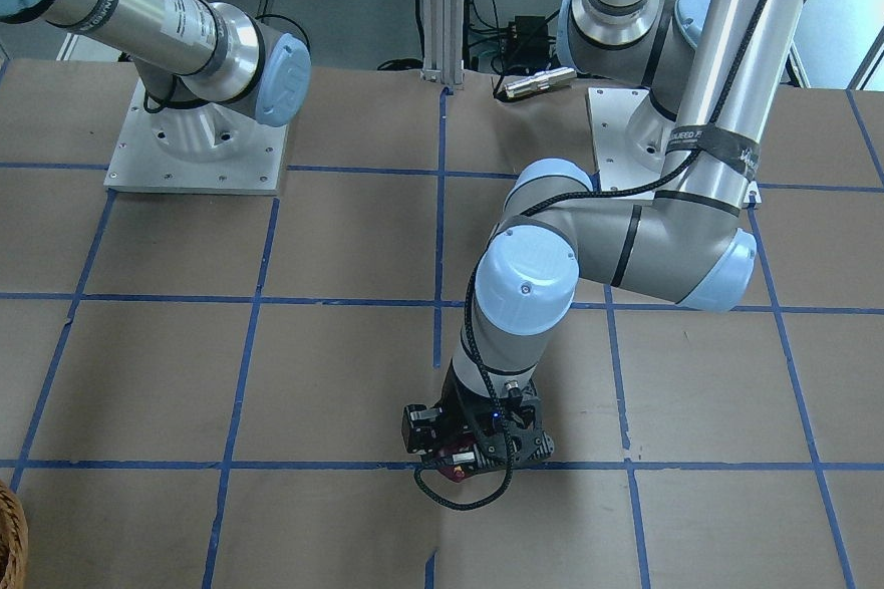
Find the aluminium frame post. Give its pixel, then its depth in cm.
(443, 51), 114.5 cm
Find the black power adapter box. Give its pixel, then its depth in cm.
(527, 41), 224.2 cm
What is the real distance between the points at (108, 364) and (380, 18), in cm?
183.1
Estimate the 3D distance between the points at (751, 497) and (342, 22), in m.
2.10
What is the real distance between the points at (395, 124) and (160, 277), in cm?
44.2
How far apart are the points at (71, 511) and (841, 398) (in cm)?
96.1
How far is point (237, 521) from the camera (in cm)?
80.5
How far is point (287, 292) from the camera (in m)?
0.97
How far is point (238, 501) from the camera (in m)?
0.82
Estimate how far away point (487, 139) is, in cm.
114.0
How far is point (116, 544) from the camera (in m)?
0.79
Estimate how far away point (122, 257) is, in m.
0.99
